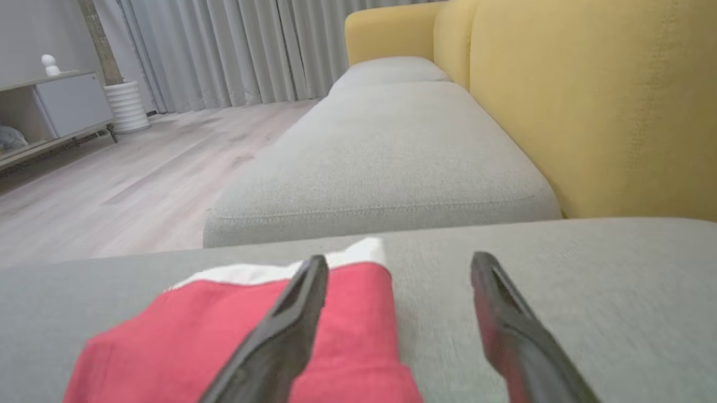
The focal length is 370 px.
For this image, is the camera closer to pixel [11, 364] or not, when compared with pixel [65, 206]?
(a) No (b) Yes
b
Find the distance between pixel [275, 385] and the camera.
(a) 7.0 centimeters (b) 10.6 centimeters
a
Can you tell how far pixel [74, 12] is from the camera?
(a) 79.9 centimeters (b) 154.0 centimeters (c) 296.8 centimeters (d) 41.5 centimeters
c
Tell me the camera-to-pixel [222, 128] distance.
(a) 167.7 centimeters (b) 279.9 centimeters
b
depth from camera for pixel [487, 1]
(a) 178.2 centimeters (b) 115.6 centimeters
b
